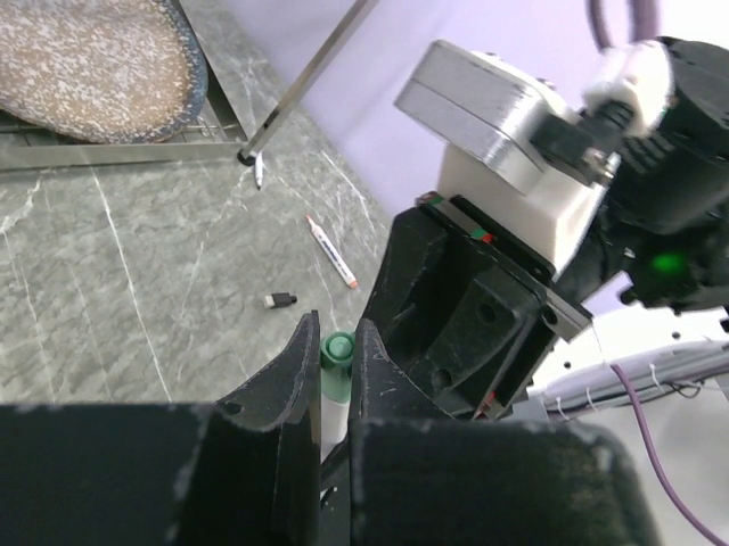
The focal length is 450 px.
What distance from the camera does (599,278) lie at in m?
0.201

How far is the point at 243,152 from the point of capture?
0.553 meters

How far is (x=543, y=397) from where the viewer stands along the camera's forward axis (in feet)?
2.650

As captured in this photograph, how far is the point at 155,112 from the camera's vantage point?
0.451 metres

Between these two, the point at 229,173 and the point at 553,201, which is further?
the point at 229,173

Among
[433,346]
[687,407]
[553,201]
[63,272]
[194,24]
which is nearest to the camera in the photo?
[553,201]

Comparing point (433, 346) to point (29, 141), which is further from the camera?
point (29, 141)

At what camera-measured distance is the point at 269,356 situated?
1.473 ft

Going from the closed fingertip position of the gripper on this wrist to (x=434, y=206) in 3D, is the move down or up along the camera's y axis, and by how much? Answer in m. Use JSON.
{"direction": "up", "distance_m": 0.044}

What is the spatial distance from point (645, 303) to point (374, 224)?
488mm

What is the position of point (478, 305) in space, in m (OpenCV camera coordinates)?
(0.039, 0.010, 0.149)

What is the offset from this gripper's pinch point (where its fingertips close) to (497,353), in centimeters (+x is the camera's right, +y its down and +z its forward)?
(5.5, 1.0, 1.2)

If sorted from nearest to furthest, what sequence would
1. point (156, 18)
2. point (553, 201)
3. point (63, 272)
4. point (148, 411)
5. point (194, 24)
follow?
point (148, 411) → point (553, 201) → point (63, 272) → point (156, 18) → point (194, 24)

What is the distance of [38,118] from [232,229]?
0.197 m

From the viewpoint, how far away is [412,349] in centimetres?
19.9

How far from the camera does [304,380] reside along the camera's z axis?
91mm

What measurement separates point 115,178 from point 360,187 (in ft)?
1.264

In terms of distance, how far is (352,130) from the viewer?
0.761 m

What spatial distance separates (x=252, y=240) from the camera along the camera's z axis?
50.7 centimetres

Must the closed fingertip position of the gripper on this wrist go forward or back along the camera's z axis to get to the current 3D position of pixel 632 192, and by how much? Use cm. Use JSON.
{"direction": "forward", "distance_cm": 2.9}

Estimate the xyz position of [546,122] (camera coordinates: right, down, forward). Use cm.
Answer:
(4.7, -4.0, 11.5)

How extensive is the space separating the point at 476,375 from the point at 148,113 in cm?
42.7

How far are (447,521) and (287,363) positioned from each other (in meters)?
0.076

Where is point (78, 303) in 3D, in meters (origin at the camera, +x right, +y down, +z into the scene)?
(-0.225, 0.022, 0.349)

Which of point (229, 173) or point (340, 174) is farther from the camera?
point (340, 174)

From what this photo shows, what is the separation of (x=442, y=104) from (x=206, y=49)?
24.17 inches

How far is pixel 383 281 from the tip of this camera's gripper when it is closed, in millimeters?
36
